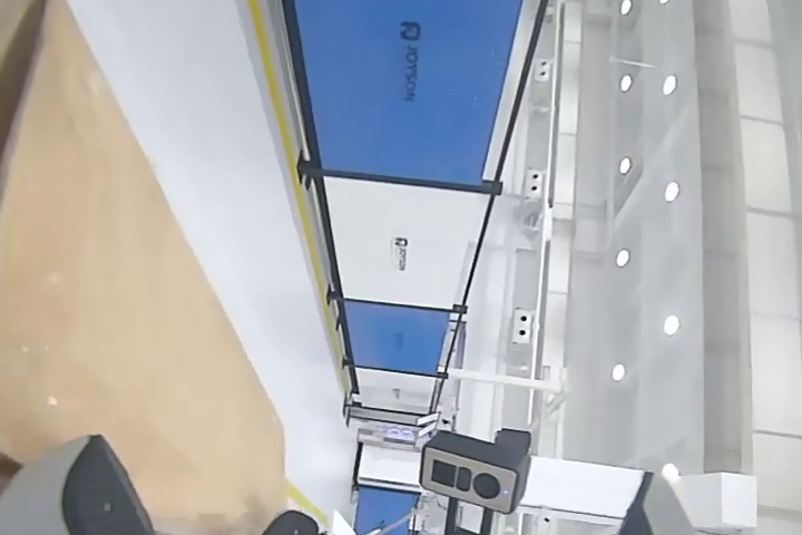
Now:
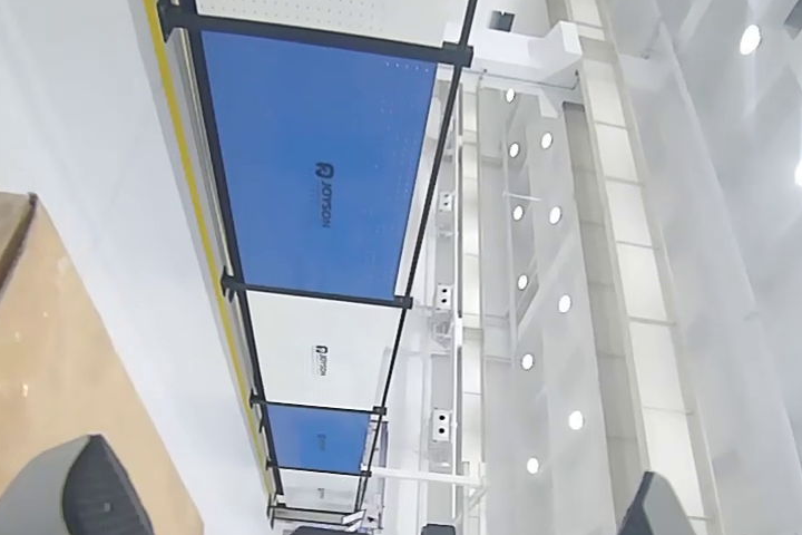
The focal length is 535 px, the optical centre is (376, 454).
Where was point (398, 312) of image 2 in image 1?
[485, 200]
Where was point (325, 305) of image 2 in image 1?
[408, 193]
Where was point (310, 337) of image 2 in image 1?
[390, 228]
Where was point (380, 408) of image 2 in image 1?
[460, 307]
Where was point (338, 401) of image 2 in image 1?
[417, 299]
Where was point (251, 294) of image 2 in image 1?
[329, 181]
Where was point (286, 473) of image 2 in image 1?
[362, 372]
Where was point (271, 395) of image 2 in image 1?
[348, 290]
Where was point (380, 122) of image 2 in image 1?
out of view
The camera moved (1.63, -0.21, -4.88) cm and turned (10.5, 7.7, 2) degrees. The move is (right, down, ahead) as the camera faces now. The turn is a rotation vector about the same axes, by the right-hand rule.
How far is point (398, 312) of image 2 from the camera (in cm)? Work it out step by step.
In image 1: (485, 200)
Lens distortion: small
Corrected for the turn = (485, 200) rotated by (-10.5, -7.7, -2) degrees = (400, 313)
Disparity in x = 400 - 398 = 2 px, too small to triangulate
Depth by eye ~ 350.5 cm
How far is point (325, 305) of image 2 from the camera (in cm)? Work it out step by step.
In image 1: (408, 193)
Lens distortion: small
Corrected for the turn = (408, 193) rotated by (-10.5, -7.7, -2) degrees = (329, 306)
Disparity in x = 329 - 325 = 4 px, too small to triangulate
Depth by eye ~ 348.8 cm
